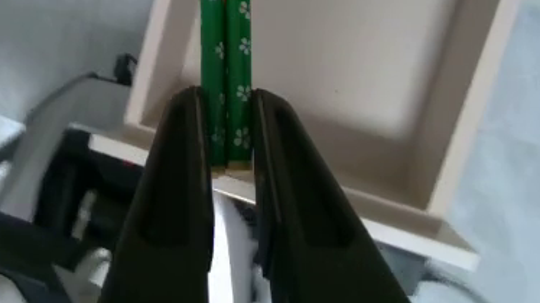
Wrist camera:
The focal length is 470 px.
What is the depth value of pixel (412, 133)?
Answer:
63.5 cm
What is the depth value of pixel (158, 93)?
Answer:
55.9 cm
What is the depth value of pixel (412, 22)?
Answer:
61.3 cm
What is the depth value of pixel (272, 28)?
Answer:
62.8 cm
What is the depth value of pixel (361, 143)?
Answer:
64.1 cm
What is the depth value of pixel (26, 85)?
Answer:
102.7 cm
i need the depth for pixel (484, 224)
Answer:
99.8 cm
